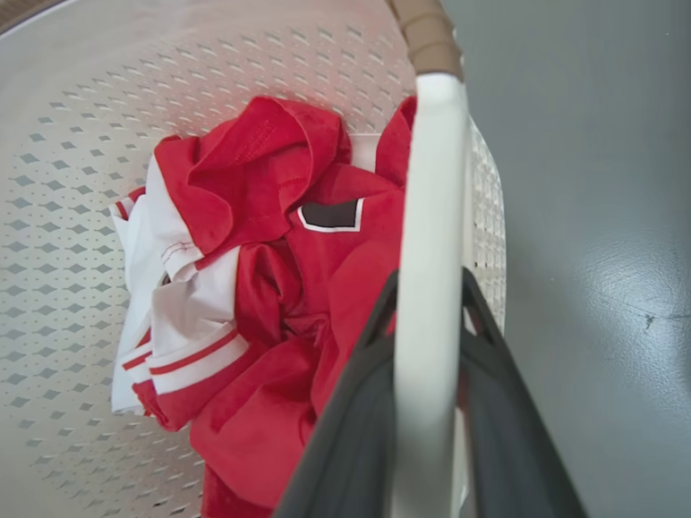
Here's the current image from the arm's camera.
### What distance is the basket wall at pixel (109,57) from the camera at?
0.219 m.

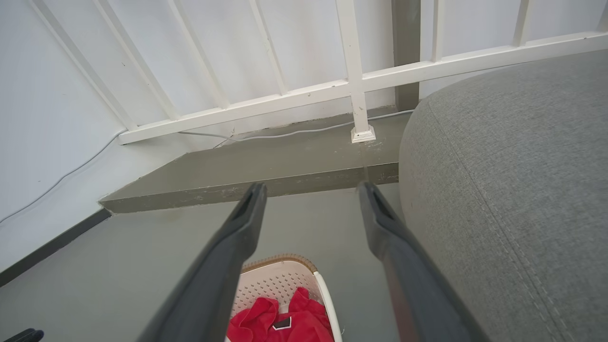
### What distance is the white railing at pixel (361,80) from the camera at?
0.607 m.

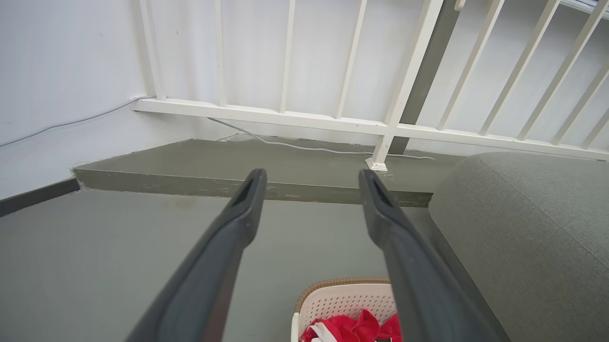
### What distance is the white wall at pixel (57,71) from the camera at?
0.544 m.

